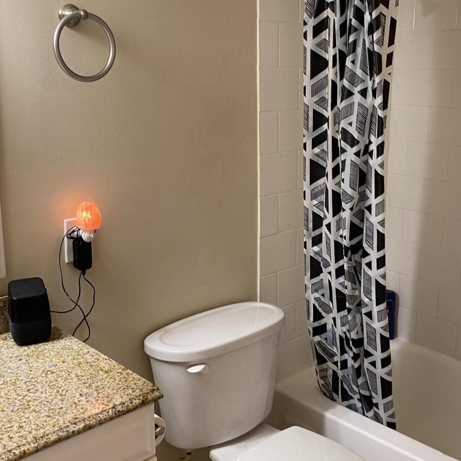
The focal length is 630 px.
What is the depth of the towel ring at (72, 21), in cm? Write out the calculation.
Edges: (84, 9), (84, 82)
Physical span ≈ 19.0 cm
Span in the image = 82 - 9 = 73 px
Depth = focal length × physical span / span in the image = 630 × 19.0 / 73 = 164.0 cm
